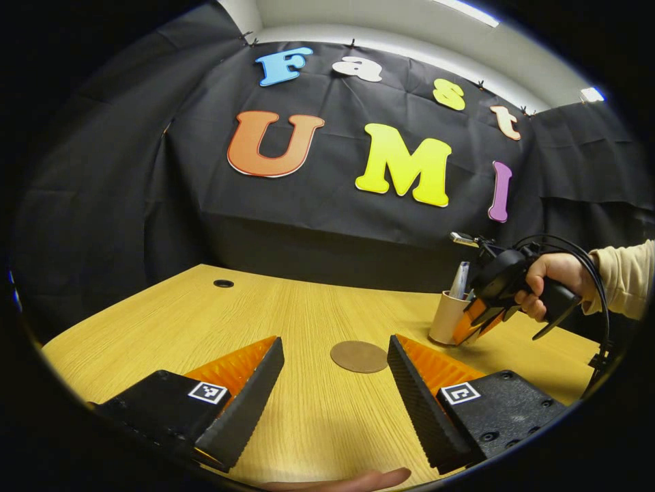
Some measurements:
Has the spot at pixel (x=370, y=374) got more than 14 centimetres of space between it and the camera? yep
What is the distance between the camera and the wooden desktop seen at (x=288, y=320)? 36.8 centimetres
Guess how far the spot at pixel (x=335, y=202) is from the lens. 63.7 centimetres
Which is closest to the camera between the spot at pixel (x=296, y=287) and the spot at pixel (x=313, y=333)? the spot at pixel (x=313, y=333)
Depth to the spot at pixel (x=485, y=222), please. 69.2 centimetres
